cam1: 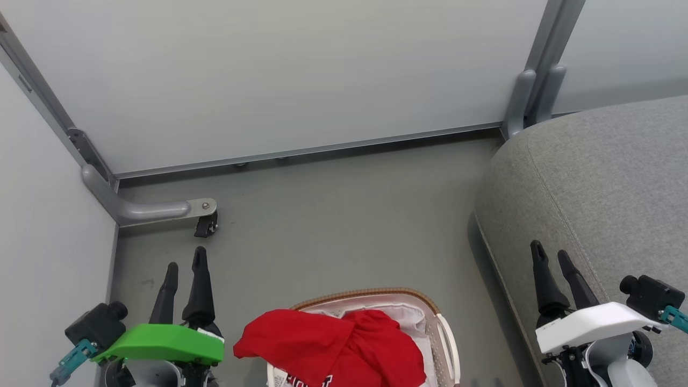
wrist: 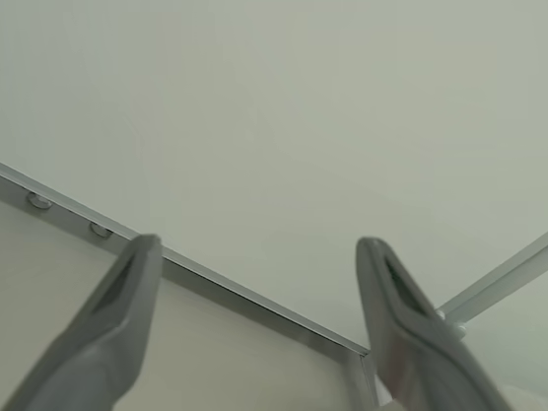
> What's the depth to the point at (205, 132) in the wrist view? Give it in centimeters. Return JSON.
{"result_cm": 62.3}
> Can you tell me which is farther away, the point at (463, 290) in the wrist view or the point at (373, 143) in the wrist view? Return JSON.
{"result": "point at (463, 290) in the wrist view"}
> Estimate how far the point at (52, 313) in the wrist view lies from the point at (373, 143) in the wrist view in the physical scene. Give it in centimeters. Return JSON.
{"result_cm": 48.7}
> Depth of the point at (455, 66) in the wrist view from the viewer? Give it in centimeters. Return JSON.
{"result_cm": 59.9}
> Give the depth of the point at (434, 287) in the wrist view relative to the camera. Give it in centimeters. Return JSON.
{"result_cm": 83.3}
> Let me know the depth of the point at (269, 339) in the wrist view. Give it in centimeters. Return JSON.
{"result_cm": 88.3}
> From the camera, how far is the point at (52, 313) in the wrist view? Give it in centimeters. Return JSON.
{"result_cm": 62.0}
